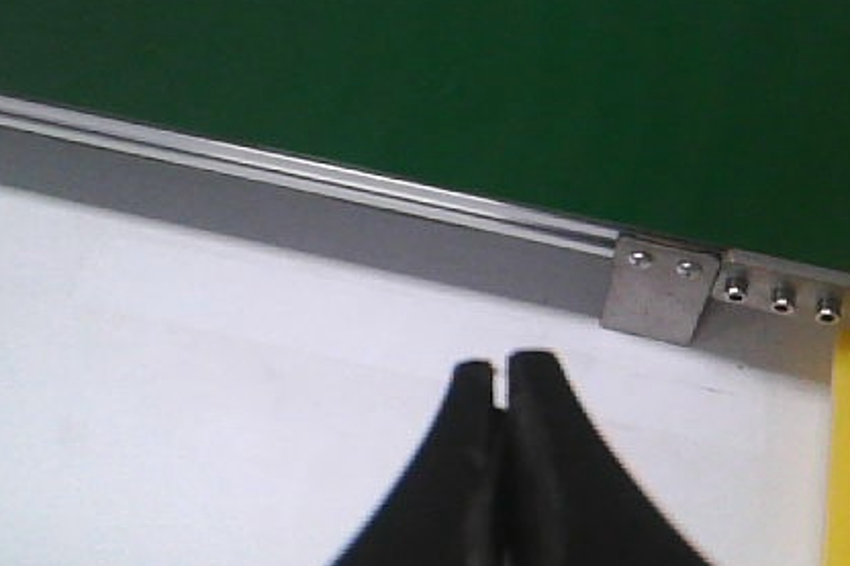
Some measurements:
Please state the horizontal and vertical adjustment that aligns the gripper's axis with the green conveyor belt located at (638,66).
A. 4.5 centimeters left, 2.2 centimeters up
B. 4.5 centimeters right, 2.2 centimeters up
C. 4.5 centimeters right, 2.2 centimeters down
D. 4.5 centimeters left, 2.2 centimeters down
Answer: C.
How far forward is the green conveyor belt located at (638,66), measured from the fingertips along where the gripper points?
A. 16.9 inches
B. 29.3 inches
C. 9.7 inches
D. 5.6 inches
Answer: C.
